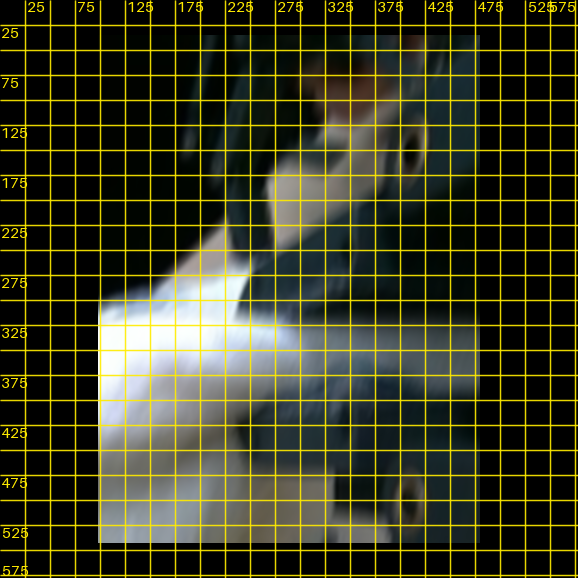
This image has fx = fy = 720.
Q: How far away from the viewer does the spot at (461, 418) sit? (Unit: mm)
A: 79 mm or so.
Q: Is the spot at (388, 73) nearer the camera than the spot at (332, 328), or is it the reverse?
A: The spot at (332, 328), by the look of it.
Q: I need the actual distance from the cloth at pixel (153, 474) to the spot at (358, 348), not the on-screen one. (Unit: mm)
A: Somewhere around 33 mm.
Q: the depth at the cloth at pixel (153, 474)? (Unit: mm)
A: That's 95 mm.
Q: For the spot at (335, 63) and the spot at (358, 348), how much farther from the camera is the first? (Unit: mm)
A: 245 mm farther.
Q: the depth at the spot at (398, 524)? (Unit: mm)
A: The camera is 70 mm from the spot at (398, 524).
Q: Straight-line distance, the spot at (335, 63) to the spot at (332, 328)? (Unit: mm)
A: About 263 mm, straight-line.
